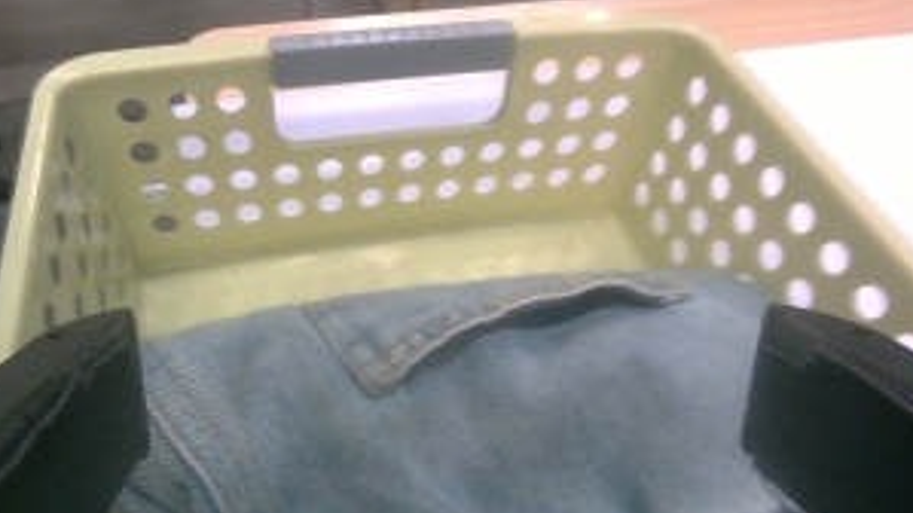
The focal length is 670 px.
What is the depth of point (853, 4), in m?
0.43
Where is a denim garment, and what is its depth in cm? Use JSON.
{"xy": [447, 480], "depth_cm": 15.0}
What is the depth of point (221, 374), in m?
0.16
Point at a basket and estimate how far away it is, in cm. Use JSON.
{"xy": [633, 163], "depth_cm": 25.3}
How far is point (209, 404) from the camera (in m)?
0.15
